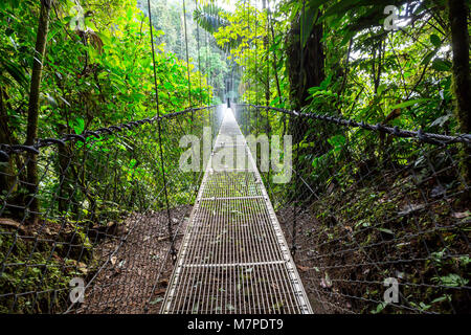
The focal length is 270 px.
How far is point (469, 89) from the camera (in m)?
2.040
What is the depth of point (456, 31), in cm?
198.9
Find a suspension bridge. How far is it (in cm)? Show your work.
Position in the image: (233, 246)
Edges: (227, 112), (238, 313)
Span in the image = sqrt((238 - 227)^2 + (313 - 112)^2) = 201 px
True span ≈ 250.0 cm
Distance from the camera = focal length * true span / span in the image = 270 * 250.0 / 201 = 335.8 cm
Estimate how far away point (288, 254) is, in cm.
328.3
